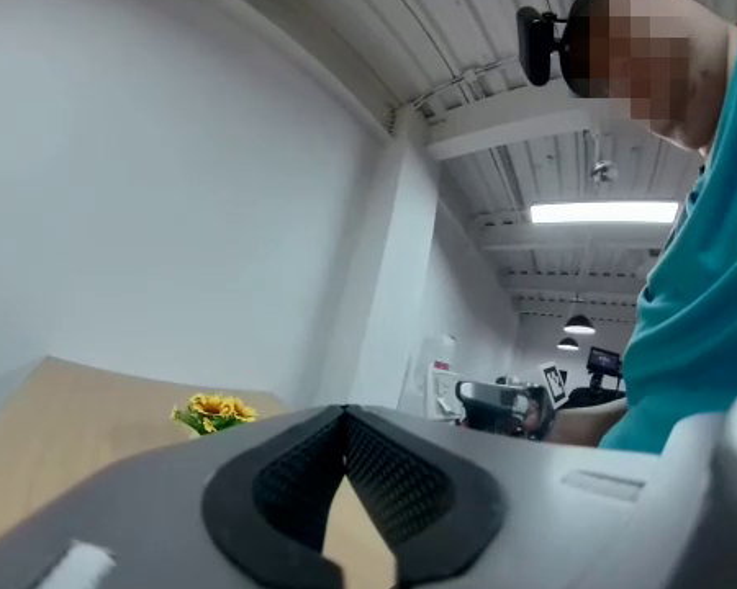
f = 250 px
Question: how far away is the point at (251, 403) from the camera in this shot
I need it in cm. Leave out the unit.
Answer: 93.6

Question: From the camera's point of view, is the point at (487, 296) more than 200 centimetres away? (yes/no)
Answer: yes

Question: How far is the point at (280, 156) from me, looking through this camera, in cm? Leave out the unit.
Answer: 112.5

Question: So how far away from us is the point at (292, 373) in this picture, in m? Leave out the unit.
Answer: 1.283

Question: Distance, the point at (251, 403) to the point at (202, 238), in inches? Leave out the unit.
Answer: 29.3

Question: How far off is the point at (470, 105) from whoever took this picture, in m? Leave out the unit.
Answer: 1.576

